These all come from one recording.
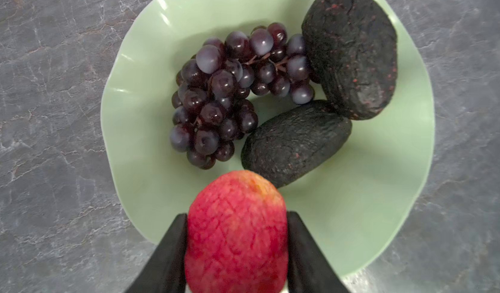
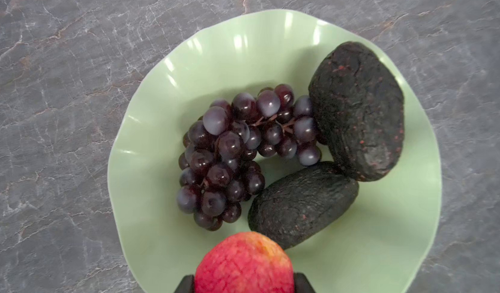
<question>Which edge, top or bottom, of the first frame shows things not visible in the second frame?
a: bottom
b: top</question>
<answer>a</answer>
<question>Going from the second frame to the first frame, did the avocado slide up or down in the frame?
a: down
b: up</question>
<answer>b</answer>
